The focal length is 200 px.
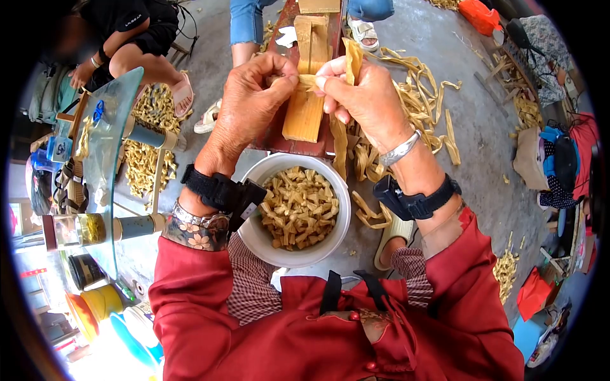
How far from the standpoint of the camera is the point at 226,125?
0.572ft

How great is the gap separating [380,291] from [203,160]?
376 millimetres

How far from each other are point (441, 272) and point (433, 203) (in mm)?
94

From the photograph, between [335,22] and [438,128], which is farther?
[438,128]

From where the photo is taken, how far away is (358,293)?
339 mm

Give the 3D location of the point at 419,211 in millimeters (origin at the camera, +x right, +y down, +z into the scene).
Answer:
(127, 25, 195)

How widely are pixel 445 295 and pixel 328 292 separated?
220 millimetres

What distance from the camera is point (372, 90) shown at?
16.7 centimetres

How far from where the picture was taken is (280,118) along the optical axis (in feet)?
0.840

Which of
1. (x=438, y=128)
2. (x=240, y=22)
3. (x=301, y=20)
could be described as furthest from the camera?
(x=438, y=128)

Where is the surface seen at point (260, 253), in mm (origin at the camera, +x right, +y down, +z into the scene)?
(-108, 152, 438)

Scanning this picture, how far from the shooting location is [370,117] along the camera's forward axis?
0.172 metres

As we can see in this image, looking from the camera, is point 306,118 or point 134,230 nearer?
point 306,118

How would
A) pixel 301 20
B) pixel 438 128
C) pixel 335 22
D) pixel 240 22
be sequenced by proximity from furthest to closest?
pixel 438 128 > pixel 240 22 > pixel 335 22 > pixel 301 20

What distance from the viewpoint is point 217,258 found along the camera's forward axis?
20.0cm

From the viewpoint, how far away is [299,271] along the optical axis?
0.673 meters

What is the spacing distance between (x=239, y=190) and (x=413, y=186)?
0.197m

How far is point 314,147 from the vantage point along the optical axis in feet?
0.831

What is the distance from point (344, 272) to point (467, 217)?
1.843 feet

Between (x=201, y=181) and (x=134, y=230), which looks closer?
(x=201, y=181)

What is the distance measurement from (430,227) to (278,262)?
34.0 centimetres

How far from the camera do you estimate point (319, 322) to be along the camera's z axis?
0.210m

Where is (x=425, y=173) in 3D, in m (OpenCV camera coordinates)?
(0.120, -0.016, 0.172)
